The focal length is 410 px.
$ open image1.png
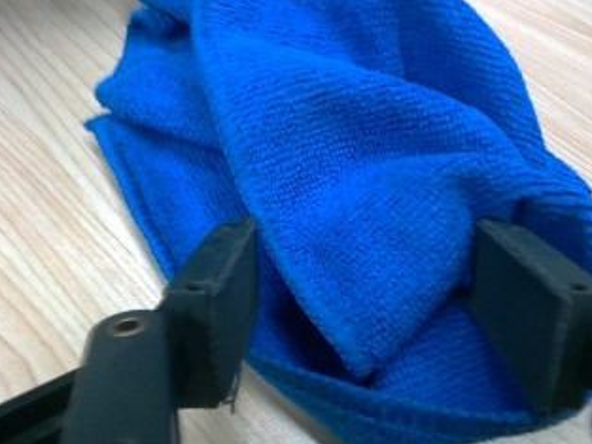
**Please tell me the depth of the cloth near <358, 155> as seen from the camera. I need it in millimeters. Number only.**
100

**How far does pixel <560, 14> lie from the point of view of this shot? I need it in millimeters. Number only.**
204

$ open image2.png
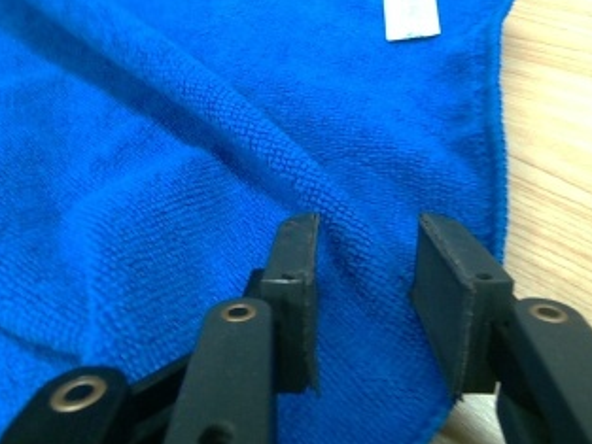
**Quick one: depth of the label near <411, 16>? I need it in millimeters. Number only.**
158

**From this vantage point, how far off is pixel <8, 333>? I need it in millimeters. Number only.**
99

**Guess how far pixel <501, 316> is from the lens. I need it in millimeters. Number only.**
69

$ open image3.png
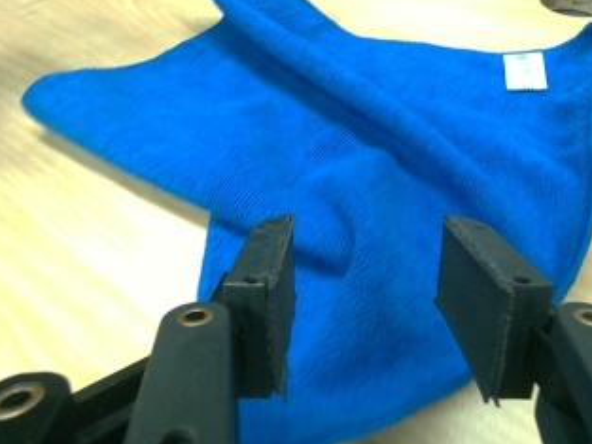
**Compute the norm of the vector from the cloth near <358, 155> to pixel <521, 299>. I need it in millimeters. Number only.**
136

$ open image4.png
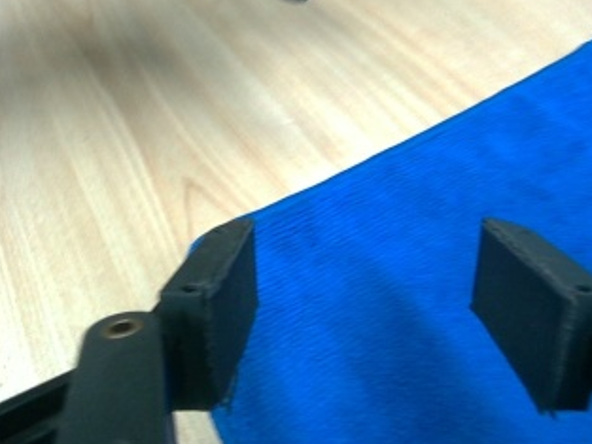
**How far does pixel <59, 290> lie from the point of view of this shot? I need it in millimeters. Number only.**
162

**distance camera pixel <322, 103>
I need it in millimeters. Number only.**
195

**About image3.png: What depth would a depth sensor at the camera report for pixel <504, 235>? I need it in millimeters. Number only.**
154

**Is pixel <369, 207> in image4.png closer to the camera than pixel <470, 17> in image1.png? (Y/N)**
N

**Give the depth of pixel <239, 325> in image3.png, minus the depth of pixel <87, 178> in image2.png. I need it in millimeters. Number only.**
-55

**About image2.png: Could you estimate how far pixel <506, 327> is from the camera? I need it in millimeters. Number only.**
68

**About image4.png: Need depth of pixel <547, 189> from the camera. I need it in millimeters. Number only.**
154

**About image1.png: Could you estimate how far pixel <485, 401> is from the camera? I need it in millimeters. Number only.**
82

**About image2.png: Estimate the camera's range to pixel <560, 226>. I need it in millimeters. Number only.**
113

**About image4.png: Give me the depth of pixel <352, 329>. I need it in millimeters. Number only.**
138

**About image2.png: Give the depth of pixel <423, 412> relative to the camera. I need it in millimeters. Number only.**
80

